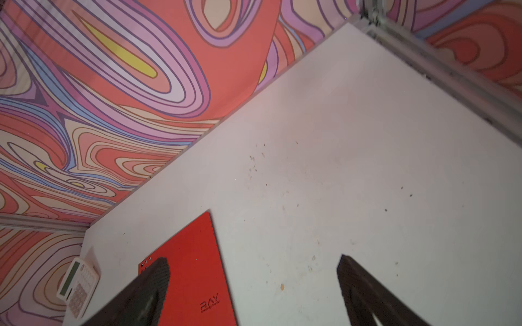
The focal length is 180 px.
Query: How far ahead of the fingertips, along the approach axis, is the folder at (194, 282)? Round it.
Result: 7 in
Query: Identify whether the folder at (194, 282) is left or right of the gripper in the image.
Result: Left
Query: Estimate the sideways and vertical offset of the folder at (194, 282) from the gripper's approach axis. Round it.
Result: Left 4 in, then down 11 in
